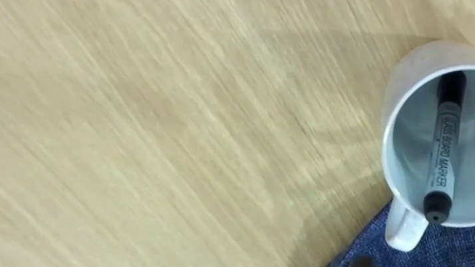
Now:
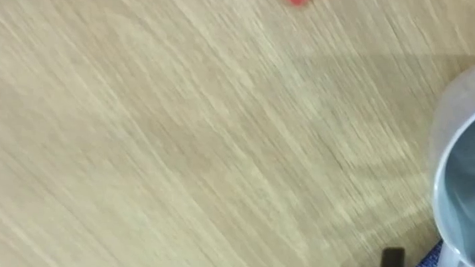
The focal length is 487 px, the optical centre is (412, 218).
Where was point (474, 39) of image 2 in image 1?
[422, 22]
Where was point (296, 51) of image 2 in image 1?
[264, 26]
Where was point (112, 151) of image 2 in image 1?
[90, 113]
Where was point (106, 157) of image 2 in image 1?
[84, 118]
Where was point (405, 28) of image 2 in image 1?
[361, 10]
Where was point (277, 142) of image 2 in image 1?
[246, 108]
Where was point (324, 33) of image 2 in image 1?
[290, 11]
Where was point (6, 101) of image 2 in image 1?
out of view
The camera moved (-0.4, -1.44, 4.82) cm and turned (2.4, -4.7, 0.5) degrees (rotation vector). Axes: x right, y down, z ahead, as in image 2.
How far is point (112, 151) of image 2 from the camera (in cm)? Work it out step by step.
Same point in image 1: (90, 113)
Lens distortion: small
With the camera's turn undone = (90, 113) rotated by (-2.4, 4.7, -0.5) degrees = (146, 141)
Disparity in x = 146 - 112 = 34 px
Pixels from centre = 146 - 412 = -266 px
Depth = (focal length * move right - pixels from centre * move ahead) / disparity = (487 * (-0.4) - (-266) * 4.82) / 34 = (-194.8 - (-1282.12)) / 34 = 1087.32 / 34 = 32.0 cm
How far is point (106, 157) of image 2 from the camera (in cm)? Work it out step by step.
Same point in image 1: (84, 118)
Lens distortion: small
With the camera's turn undone = (84, 118) rotated by (-2.4, 4.7, -0.5) degrees = (141, 146)
Disparity in x = 141 - 106 = 35 px
Pixels from centre = 141 - 412 = -271 px
Depth = (focal length * move right - pixels from centre * move ahead) / disparity = (487 * (-0.4) - (-271) * 4.82) / 35 = (-194.8 - (-1306.22)) / 35 = 1111.42 / 35 = 31.8 cm
